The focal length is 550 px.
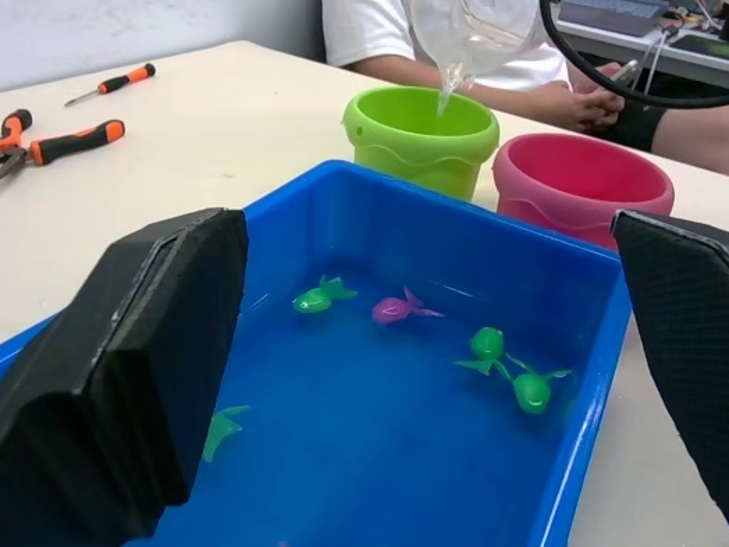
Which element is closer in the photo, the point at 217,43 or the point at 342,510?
the point at 342,510

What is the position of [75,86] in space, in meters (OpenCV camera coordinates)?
(-0.332, -0.214, 0.629)

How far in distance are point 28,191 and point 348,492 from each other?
36.7 centimetres

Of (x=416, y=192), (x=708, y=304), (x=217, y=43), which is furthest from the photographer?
(x=217, y=43)

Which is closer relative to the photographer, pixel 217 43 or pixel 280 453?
pixel 280 453

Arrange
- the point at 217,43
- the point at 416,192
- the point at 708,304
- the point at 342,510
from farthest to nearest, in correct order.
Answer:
the point at 217,43, the point at 416,192, the point at 342,510, the point at 708,304

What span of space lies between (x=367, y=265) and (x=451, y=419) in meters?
0.12

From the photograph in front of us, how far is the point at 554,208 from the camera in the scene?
29.4 cm

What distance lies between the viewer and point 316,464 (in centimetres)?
24.3

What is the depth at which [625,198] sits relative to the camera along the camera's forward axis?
0.36 meters

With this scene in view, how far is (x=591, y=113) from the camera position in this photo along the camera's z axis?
843mm

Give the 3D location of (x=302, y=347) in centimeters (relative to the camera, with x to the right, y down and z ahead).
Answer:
(-3.4, 4.0, 30.3)

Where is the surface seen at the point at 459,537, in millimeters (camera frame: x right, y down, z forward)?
(38, 105, 219)

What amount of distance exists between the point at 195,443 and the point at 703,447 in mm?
68

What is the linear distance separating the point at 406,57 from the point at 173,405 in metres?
0.84

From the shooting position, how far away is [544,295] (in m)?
0.29

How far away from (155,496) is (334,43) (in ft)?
2.80

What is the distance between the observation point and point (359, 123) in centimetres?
34.9

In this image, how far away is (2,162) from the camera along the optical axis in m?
0.46

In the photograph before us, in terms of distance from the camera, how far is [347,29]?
81.7 cm

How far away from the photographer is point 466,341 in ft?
1.02

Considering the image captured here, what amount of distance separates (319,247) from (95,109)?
379 millimetres

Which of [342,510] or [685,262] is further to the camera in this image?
[342,510]
